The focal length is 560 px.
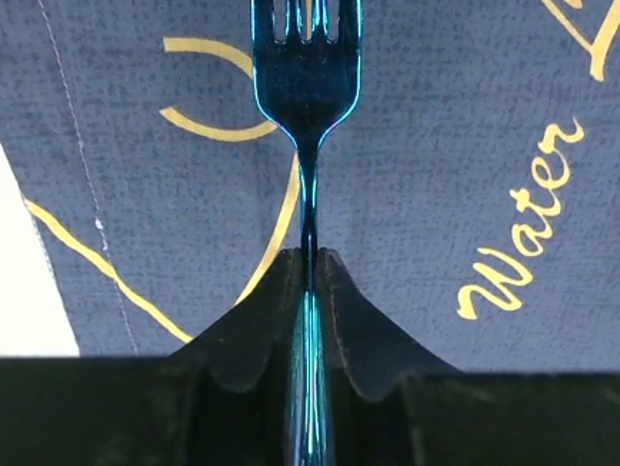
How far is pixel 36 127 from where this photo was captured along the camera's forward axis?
0.499 feet

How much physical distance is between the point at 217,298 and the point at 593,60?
138mm

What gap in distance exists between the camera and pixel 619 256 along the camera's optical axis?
195 millimetres

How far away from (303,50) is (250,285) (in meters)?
0.097

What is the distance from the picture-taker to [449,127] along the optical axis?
0.159 m

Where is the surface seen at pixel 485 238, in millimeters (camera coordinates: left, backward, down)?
(-58, -187, 1)

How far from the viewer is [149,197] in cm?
16.9

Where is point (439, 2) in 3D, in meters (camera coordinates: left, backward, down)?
(-0.032, -0.136, -0.058)

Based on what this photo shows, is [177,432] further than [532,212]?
No

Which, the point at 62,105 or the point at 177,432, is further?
the point at 62,105

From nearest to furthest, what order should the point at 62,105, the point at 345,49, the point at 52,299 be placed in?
the point at 345,49 → the point at 62,105 → the point at 52,299

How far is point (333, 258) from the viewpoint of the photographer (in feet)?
0.439

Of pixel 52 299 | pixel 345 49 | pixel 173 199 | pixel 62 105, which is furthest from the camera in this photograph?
pixel 52 299

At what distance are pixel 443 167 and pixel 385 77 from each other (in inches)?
1.41

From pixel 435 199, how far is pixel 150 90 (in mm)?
91

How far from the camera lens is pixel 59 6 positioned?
131mm

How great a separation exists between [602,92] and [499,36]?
36 mm

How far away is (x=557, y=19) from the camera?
14.0cm

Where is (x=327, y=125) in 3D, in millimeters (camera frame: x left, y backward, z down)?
(-4, -124, -24)

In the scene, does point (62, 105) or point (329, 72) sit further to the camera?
point (62, 105)

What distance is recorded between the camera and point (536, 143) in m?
0.163

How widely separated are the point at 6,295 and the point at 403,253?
0.138 meters

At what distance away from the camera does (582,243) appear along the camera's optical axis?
19.0 cm
